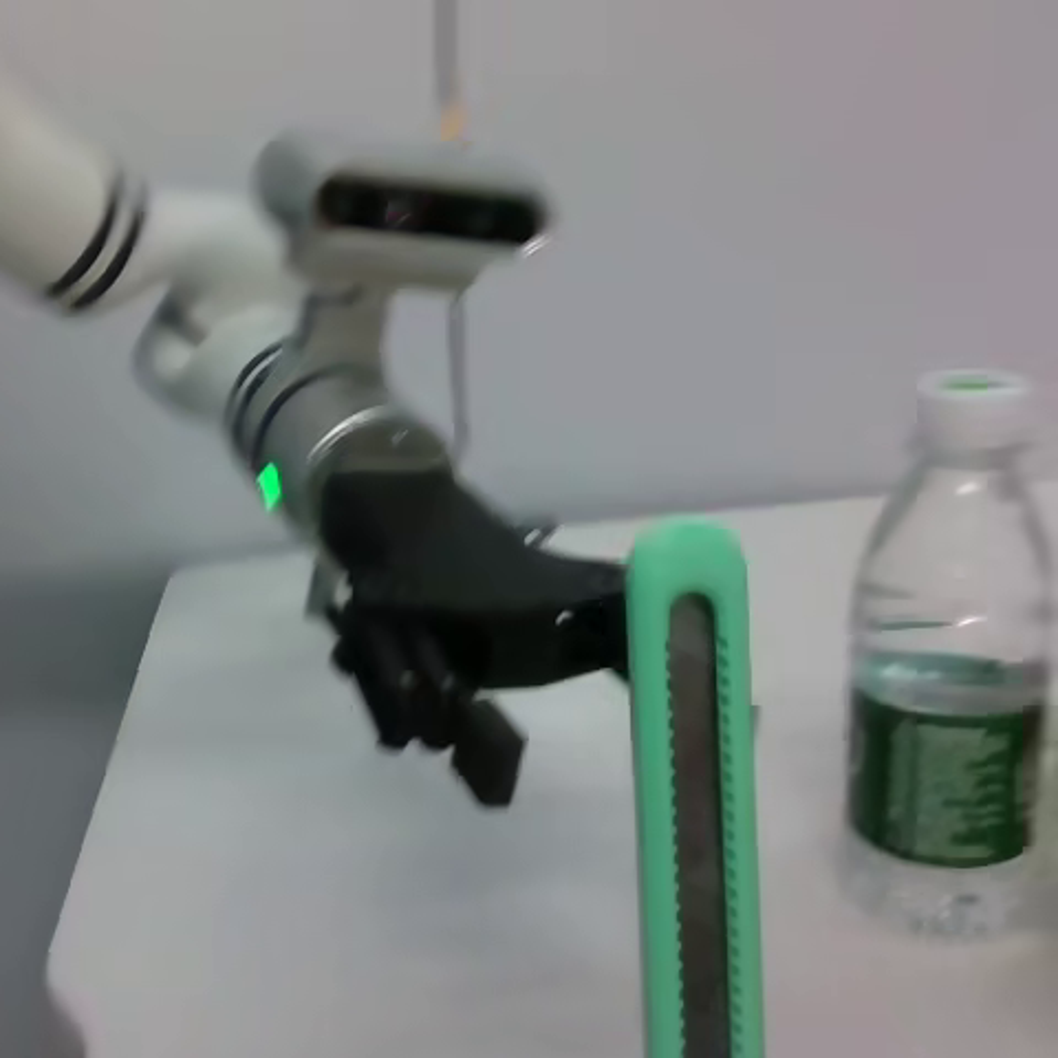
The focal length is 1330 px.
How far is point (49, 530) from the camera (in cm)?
85.4
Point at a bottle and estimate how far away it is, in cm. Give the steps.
Location: (948, 664)
Opposite edges: (944, 935), (956, 371)
Size in pixels = sqrt((956 - 944)^2 + (935 - 371)^2) = 564 px
Actual size: about 18.2 cm
Depth = focal length * actual size / size in pixels = 1330 * 18.2 / 564 = 42.9 cm
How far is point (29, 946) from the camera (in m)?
0.956
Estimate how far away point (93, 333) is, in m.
0.813
